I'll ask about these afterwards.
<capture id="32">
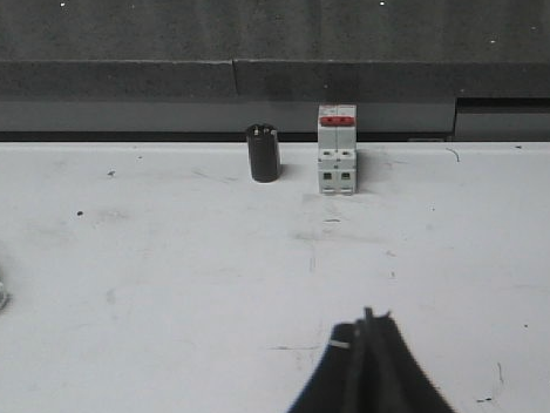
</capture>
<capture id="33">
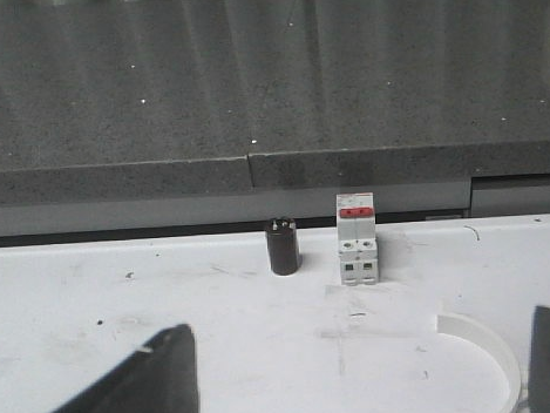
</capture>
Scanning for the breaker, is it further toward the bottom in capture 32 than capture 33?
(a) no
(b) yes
a

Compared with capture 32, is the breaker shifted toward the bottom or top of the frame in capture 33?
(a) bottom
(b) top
a

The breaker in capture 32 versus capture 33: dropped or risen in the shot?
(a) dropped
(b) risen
b

